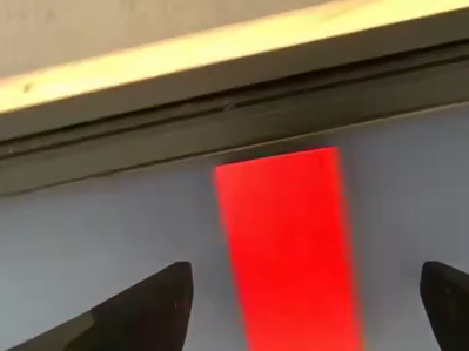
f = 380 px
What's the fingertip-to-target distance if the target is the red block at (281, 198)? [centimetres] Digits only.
3.1
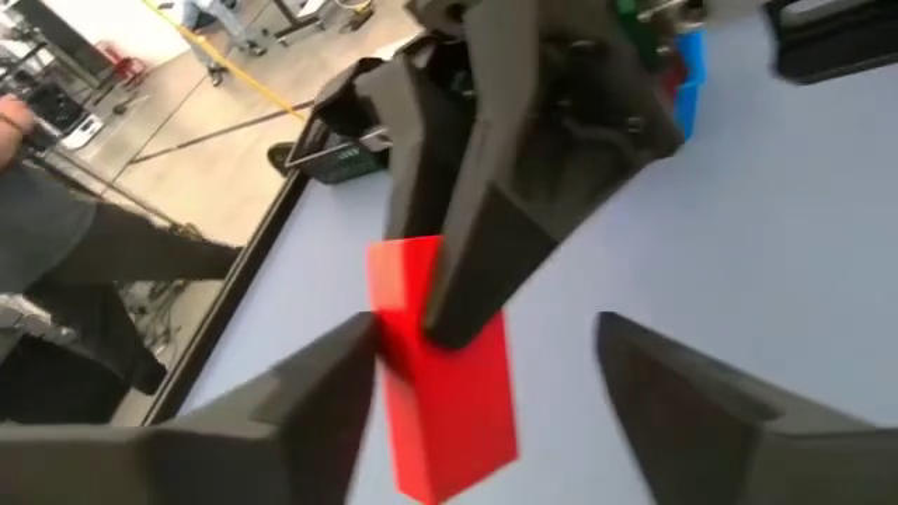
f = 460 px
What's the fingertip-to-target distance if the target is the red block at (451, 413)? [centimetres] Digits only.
2.0
